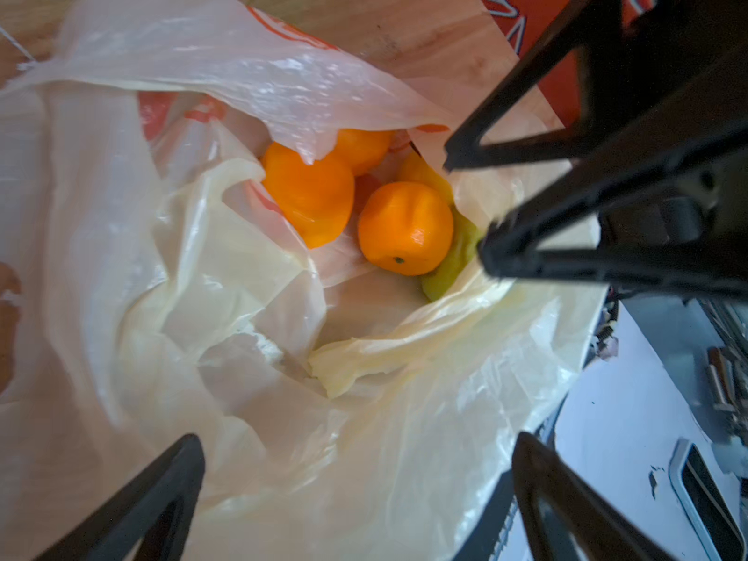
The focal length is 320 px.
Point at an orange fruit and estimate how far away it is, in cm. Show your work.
Pixel: (406, 223)
Opposite edges: (360, 215), (451, 238)
Size in the image = √((451 - 360)² + (238 - 215)²) = 94 px
Real size ≈ 7.2 cm
Distance = focal length · real size / size in the image = 320 · 7.2 / 94 = 24.5 cm
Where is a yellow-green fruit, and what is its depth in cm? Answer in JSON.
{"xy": [437, 281], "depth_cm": 26.4}
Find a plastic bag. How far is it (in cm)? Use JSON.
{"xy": [182, 271], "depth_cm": 15.3}
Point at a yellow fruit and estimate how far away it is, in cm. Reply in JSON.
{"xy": [415, 170], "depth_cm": 26.3}
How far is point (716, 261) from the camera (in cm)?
8.2
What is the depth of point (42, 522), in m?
0.15
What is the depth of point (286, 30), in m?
0.15
